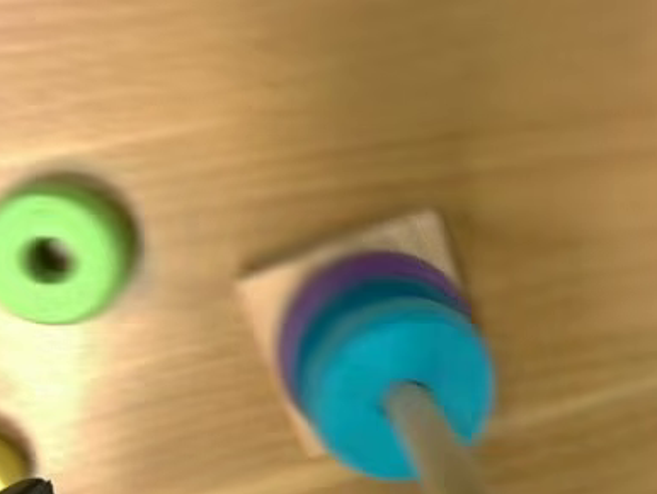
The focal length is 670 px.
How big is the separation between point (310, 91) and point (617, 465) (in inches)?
9.55

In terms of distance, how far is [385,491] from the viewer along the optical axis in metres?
0.311

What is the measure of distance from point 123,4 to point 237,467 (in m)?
0.194

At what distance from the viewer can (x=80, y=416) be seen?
0.279 m

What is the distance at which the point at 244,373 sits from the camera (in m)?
0.286

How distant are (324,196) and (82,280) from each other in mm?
97

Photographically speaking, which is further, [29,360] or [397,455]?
[29,360]

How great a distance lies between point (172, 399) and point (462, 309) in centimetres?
12.9

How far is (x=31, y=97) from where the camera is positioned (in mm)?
248

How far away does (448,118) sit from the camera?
0.273m

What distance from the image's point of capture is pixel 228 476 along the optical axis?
296mm

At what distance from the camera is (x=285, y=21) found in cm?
25.5

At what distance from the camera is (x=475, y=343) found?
8.37 inches

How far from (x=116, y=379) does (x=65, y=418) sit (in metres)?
0.027

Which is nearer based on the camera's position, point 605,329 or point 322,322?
point 322,322

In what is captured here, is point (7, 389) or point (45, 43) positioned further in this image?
point (7, 389)

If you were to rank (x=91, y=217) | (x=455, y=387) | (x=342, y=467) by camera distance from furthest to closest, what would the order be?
(x=342, y=467), (x=91, y=217), (x=455, y=387)

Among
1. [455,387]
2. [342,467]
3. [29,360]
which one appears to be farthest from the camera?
[342,467]

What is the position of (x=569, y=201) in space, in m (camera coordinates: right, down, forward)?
(0.106, -0.020, 0.290)

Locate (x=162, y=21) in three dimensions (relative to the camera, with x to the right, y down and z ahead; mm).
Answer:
(-59, -81, 248)

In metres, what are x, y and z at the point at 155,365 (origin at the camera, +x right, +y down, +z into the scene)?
(-0.072, 0.049, 0.279)

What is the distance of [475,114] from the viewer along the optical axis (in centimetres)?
27.4

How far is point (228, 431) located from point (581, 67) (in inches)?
8.51
